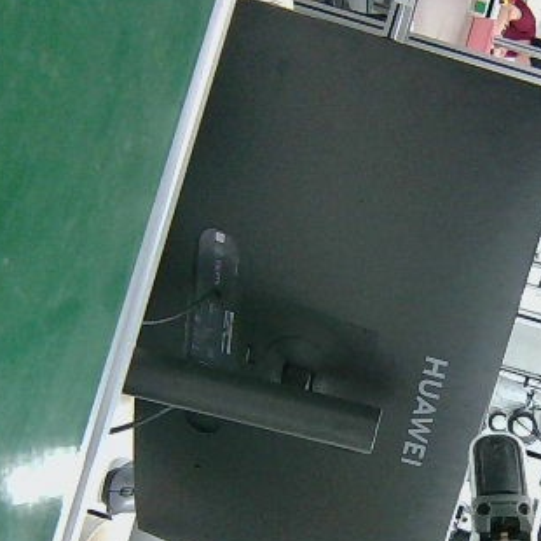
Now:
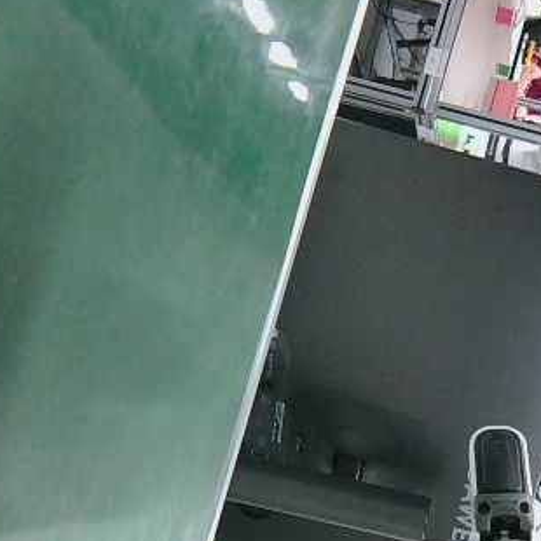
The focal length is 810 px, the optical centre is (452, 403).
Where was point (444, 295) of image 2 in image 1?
[396, 199]
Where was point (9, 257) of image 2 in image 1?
out of view
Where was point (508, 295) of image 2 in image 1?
[462, 199]
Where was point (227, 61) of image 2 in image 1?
out of view
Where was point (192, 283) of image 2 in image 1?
[69, 58]
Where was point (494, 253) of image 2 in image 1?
[448, 155]
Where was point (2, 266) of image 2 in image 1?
out of view
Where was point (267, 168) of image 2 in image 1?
out of view
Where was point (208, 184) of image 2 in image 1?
out of view
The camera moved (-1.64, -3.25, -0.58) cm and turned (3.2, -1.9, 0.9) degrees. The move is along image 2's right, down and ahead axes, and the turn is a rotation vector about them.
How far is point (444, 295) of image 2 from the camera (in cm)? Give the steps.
In image 1: (396, 199)
Lens distortion: small
Corrected for the turn = (396, 199) rotated by (-3.2, 1.9, -0.9) degrees = (421, 247)
Disparity in y = 247 - 295 = -48 px
Pixels from centre = 247 - 403 = -156 px
Depth = (focal length * move down - pixels from centre * move ahead) / disparity = (810 * (-3.25) - (-156) * (-0.58)) / (-48) = (-2632.5 - 90.48) / (-48) = -2722.98 / (-48) = 56.7 cm
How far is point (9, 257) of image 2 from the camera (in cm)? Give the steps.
In image 1: out of view, so can't triangulate
Depth by eye: about 10.2 cm
